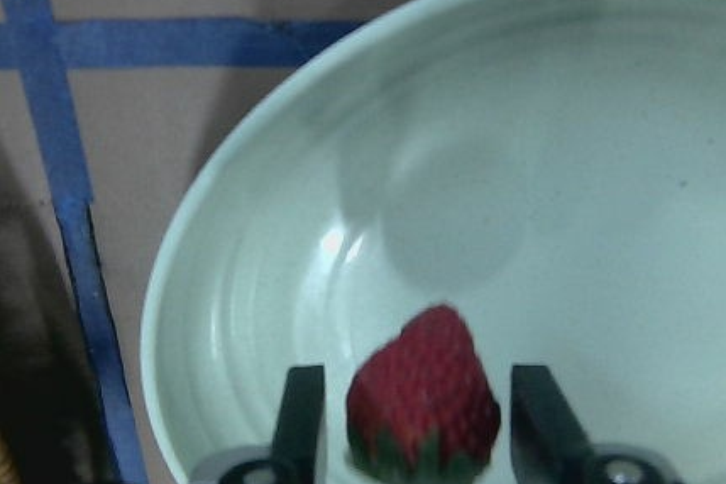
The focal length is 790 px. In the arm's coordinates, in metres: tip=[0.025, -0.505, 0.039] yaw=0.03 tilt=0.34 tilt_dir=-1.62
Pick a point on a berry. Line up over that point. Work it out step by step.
Berry: pixel (425, 400)
Where the gripper would land: (420, 407)
Error right in the picture ≈ 0.000 m
Error up in the picture ≈ 0.014 m
Picture right, in the arm's axes = (cos(yaw), sin(yaw)) = (cos(0.03), sin(0.03)) = (1.000, 0.030)
Picture up, in the arm's axes = (-sin(yaw), cos(yaw)) = (-0.030, 1.000)
Move = error right * picture right + error up * picture up = 0.000 * (1.000, 0.030) + 0.014 * (-0.030, 1.000) = (0.000, 0.014) m
Target = tip + move = (0.025, -0.505) + (0.000, 0.014) = (0.025, -0.491) m
Length of the move = sqrt(0.000^2 + 0.014^2) = 0.014 m
Lined up before moving (within 0.02 m)? 0.014 < 0.02, so yes
